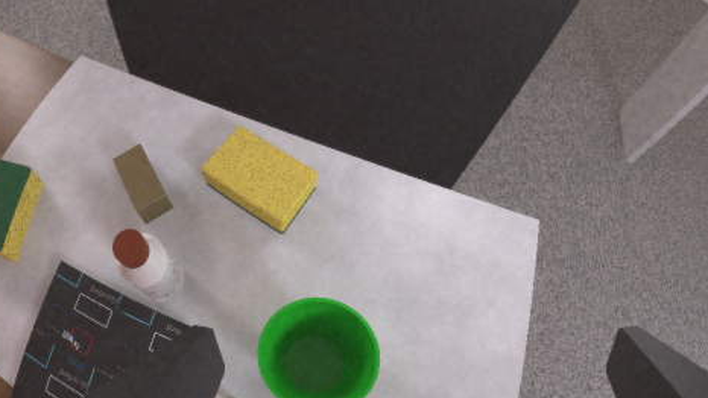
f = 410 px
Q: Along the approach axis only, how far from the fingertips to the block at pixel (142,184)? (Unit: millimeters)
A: About 264mm, forward only.
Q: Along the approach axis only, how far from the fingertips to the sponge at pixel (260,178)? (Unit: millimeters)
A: About 306mm, forward only.
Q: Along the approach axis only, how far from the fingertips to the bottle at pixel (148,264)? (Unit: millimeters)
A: About 171mm, forward only.
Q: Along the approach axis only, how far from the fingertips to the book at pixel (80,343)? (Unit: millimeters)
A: About 141mm, forward only.
